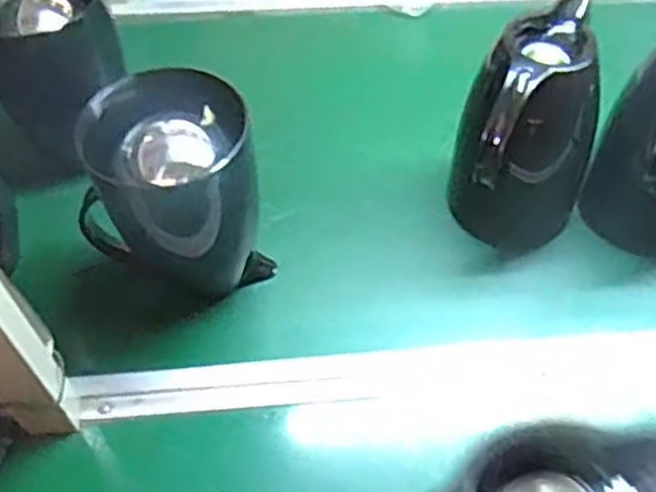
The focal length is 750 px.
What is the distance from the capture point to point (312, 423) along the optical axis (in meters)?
0.65

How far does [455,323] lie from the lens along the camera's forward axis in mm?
757

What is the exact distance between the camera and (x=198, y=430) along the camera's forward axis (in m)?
0.65

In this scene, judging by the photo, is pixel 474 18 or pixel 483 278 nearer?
pixel 483 278

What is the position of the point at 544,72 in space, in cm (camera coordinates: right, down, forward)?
(17.2, -13.5, 60.1)

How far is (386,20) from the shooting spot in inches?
39.86

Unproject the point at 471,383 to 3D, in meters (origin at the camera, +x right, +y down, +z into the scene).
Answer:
(0.127, 0.122, 0.648)

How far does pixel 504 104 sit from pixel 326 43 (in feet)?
1.52

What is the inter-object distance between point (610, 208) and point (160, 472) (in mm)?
490

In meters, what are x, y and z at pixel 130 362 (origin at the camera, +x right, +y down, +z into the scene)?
(-0.200, 0.120, 0.771)

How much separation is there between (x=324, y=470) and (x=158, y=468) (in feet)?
0.46

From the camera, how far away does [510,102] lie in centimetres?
60.4

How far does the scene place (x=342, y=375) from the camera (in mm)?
661

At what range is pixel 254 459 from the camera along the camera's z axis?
63.7 cm

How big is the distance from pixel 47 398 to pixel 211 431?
0.446 feet

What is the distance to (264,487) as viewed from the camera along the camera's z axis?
626 mm

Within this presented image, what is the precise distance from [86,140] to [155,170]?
0.06 meters

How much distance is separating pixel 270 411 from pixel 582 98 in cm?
38.3

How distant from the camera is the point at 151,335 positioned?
2.511ft

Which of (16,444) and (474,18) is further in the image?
(474,18)

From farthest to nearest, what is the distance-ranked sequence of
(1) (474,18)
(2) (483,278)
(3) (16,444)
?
(1) (474,18), (2) (483,278), (3) (16,444)

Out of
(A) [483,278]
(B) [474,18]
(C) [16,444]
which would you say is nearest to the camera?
(C) [16,444]
